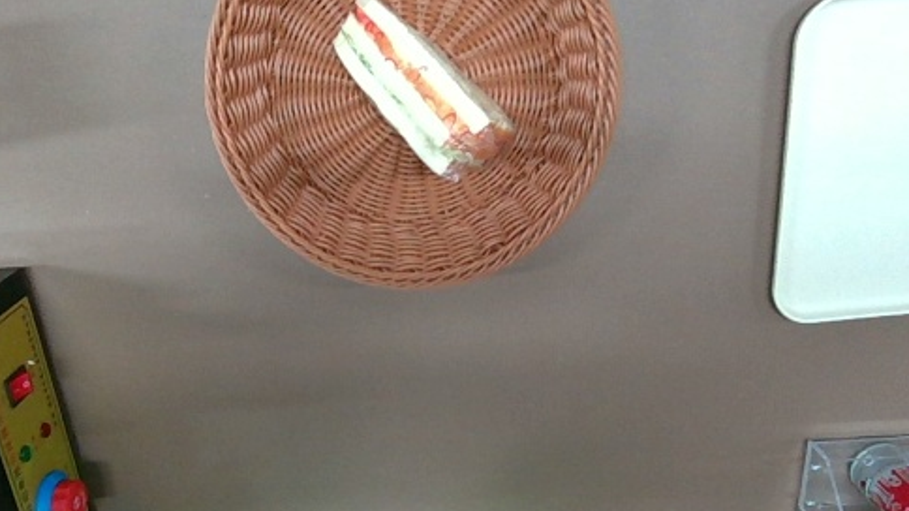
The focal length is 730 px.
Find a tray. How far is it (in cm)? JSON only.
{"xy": [906, 154], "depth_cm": 57.5}
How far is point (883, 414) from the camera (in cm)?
66.7
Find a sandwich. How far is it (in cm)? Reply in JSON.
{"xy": [419, 91], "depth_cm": 47.0}
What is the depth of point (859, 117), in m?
0.564
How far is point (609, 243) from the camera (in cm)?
61.1
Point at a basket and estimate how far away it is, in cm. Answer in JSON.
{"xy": [288, 119], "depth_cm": 56.8}
